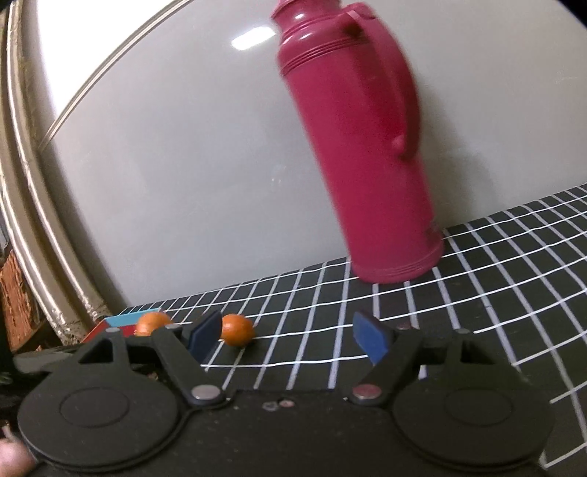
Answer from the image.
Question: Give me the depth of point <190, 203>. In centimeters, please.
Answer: 49.0 centimeters

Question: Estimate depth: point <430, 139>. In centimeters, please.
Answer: 33.6 centimeters

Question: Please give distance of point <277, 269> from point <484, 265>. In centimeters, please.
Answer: 34.7 centimeters

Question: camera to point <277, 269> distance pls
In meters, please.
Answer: 0.499 meters

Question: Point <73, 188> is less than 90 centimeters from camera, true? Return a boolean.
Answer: true

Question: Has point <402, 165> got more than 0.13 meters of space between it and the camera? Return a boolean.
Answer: true

